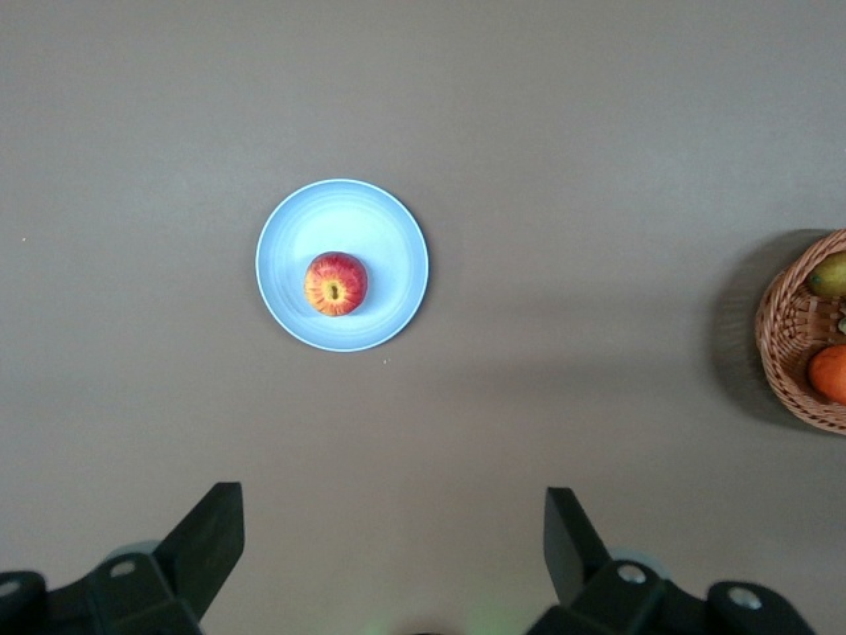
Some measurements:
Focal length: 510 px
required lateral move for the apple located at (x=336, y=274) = left
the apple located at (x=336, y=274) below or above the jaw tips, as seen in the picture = above
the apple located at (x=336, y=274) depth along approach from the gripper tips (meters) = 0.397
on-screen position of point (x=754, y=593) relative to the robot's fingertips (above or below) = below
